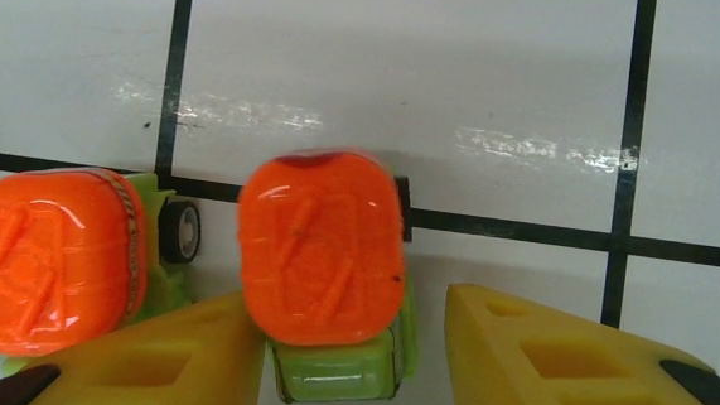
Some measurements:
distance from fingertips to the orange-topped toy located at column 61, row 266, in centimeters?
roughly 5.0 cm
